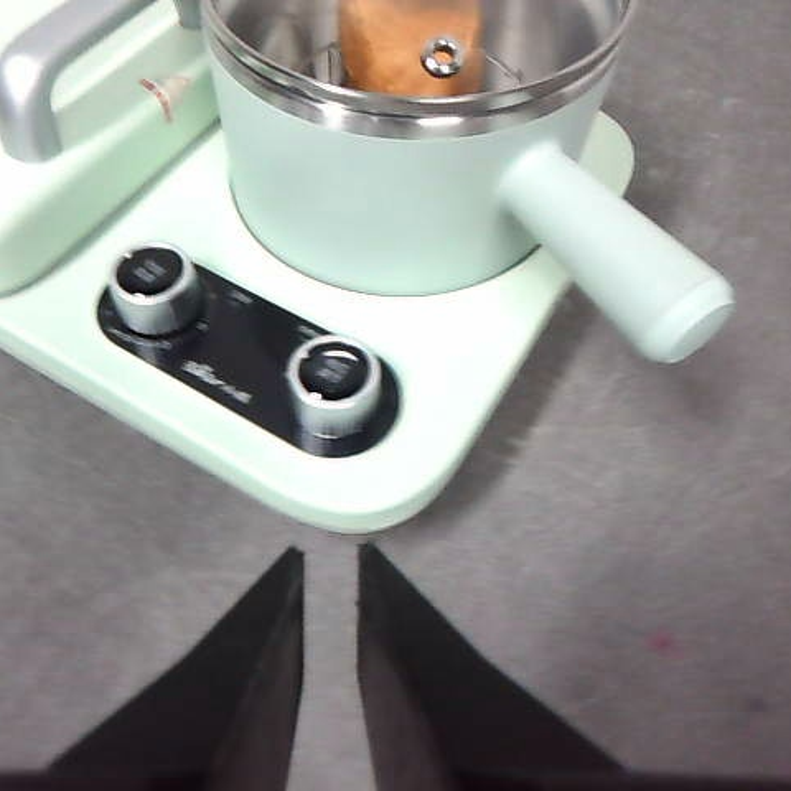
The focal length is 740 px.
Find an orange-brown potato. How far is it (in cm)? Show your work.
Pixel: (389, 40)
Edges: (341, 48), (478, 48)
Span in pixels = 478 − 341 = 137 px
True span ≈ 5.5 cm
Depth = focal length × true span ÷ span in pixels = 740 × 5.5 ÷ 137 = 29.7 cm
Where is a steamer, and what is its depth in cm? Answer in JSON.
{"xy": [397, 198], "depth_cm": 26.5}
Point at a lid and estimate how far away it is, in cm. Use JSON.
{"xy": [447, 56], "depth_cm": 28.5}
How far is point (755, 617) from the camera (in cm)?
29.2
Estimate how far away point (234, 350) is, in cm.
29.1
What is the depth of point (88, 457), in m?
0.331
